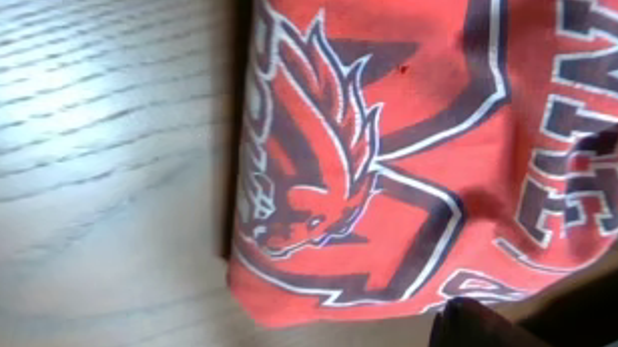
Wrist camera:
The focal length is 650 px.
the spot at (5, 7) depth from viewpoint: 0.157 meters
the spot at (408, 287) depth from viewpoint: 0.238 meters
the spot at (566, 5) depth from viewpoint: 0.176 meters
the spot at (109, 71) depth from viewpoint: 0.183 meters
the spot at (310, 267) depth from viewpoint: 0.221 meters
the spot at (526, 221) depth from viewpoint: 0.208 meters
